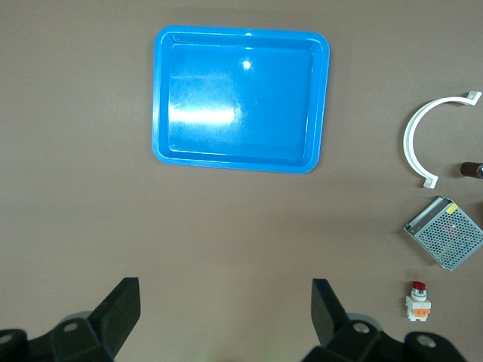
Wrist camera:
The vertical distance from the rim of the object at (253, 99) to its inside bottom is 3 cm.
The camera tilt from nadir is 9 degrees.
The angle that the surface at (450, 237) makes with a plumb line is 88 degrees.
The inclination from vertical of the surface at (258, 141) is 90 degrees.
